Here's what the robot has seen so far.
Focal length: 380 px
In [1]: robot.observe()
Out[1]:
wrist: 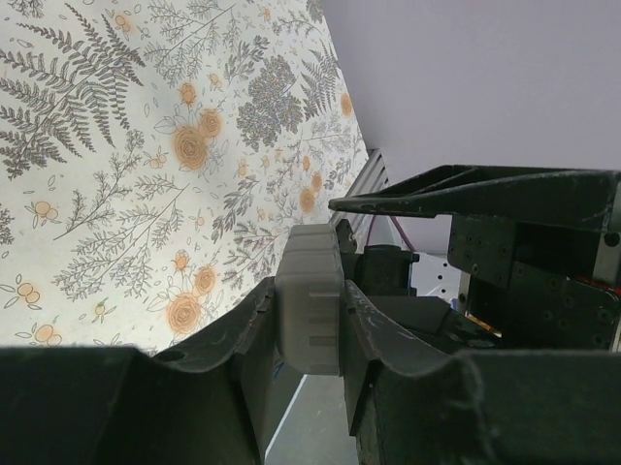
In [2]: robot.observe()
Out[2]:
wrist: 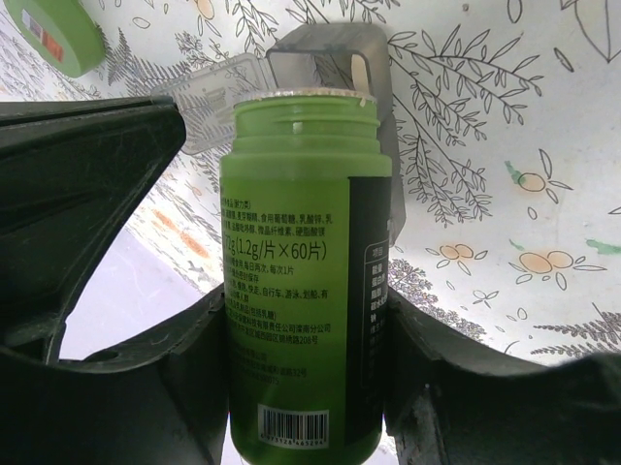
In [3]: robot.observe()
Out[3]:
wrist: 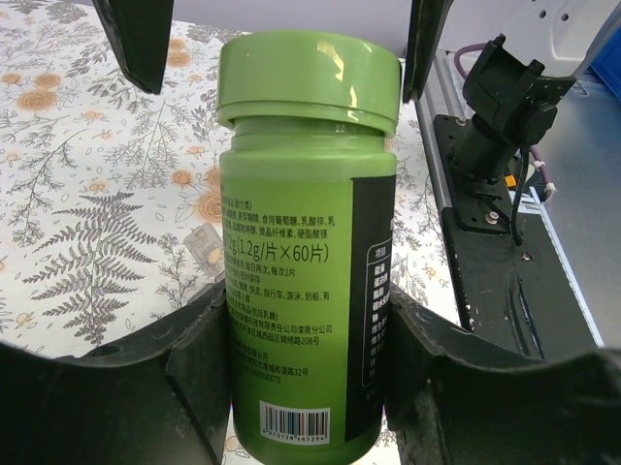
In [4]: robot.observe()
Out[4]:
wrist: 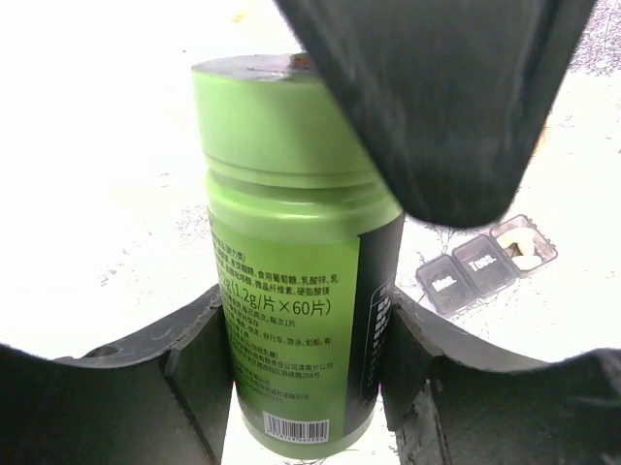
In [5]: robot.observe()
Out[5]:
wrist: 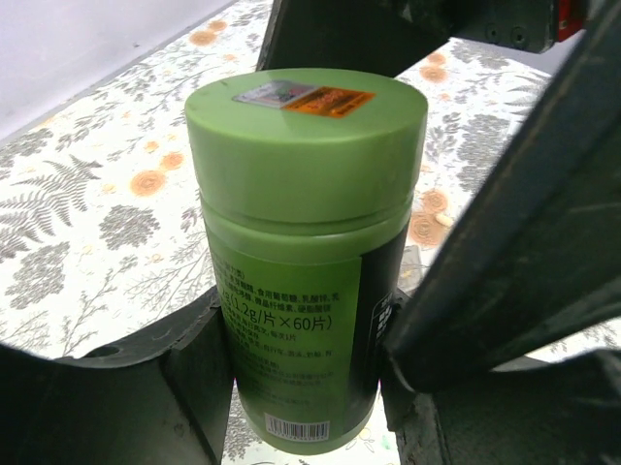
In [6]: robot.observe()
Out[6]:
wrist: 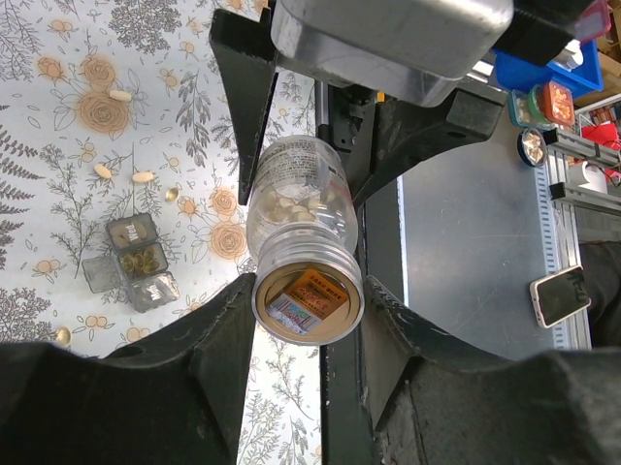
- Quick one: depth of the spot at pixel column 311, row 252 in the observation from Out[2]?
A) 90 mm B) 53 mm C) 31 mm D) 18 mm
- A) 90 mm
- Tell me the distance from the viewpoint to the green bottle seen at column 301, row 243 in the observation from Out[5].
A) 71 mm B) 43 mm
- A) 71 mm
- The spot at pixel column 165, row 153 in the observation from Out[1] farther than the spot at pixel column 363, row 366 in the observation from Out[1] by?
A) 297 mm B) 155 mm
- A) 297 mm
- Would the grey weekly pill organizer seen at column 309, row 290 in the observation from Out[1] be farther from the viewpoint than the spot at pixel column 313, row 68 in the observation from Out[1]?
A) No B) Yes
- A) No
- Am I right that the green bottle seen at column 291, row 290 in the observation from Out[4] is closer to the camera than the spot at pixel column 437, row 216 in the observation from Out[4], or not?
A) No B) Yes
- A) No
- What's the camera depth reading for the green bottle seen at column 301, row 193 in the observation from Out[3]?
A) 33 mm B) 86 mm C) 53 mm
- B) 86 mm
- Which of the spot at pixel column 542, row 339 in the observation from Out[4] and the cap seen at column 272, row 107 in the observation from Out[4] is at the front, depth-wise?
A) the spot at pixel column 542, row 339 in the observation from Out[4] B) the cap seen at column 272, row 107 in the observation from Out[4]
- B) the cap seen at column 272, row 107 in the observation from Out[4]
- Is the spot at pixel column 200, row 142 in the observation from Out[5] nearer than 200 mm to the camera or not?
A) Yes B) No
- A) Yes
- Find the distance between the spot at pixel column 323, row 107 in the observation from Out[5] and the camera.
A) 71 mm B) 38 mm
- A) 71 mm
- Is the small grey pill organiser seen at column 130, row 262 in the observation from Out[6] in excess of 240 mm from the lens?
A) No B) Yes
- B) Yes
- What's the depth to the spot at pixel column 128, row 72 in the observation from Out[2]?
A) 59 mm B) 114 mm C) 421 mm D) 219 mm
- D) 219 mm
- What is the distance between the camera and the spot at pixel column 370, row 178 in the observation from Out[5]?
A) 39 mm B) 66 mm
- B) 66 mm
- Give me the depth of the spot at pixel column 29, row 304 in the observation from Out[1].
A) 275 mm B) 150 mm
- A) 275 mm
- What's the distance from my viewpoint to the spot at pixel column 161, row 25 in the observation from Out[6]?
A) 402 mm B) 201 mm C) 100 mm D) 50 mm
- A) 402 mm
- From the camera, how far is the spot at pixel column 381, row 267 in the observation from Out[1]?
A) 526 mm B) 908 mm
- A) 526 mm
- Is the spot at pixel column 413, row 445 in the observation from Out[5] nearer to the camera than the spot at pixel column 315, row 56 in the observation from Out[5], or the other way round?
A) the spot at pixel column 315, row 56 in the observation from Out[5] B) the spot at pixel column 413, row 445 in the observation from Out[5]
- B) the spot at pixel column 413, row 445 in the observation from Out[5]
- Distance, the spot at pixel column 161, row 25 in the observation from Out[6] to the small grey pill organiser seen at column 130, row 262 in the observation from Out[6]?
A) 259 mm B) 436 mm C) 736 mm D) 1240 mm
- A) 259 mm
